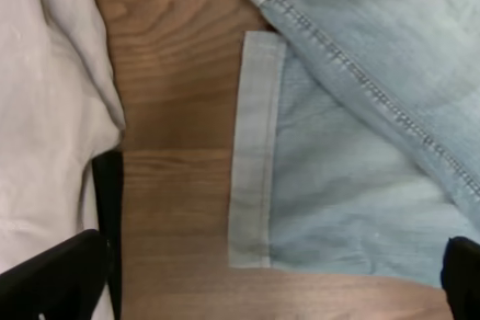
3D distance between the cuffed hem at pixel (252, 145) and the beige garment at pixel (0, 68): 0.197 metres
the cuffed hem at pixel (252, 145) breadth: 0.034 metres
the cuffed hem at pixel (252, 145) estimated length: 0.206 metres
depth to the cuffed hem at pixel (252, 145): 0.303 metres
